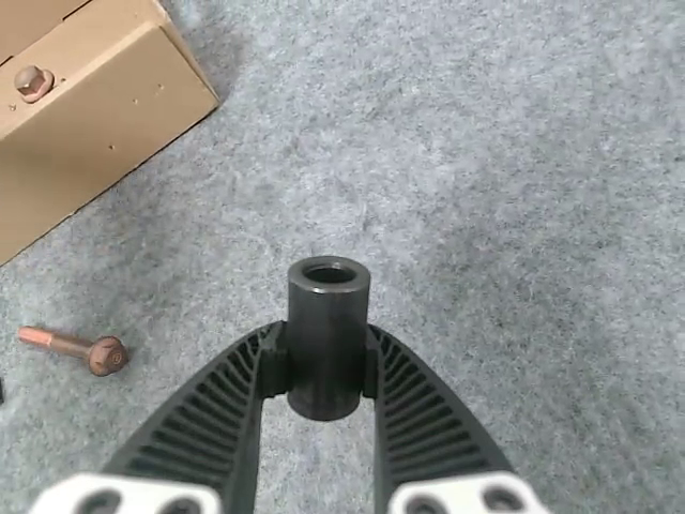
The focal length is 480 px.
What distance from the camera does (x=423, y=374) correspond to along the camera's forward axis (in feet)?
0.357

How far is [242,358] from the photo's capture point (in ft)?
0.377

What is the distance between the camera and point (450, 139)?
0.258 m

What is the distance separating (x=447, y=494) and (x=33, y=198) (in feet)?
0.985

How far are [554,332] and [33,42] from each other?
438mm

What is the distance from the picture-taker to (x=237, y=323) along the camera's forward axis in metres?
0.251

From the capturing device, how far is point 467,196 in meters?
0.244

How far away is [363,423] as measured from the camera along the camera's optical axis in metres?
0.216

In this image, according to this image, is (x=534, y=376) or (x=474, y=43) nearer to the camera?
(x=534, y=376)

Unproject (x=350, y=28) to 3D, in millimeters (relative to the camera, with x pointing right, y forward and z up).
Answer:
(-1, 306, 144)

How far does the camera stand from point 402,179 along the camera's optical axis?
257 millimetres

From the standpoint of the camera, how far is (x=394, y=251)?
243 millimetres

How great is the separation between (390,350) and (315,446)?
0.120 m

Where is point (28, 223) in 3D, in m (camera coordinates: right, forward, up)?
(-0.198, 0.295, 0.021)

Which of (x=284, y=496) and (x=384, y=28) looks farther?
(x=384, y=28)

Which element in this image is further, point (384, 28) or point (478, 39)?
point (384, 28)

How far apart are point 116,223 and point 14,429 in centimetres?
12.6
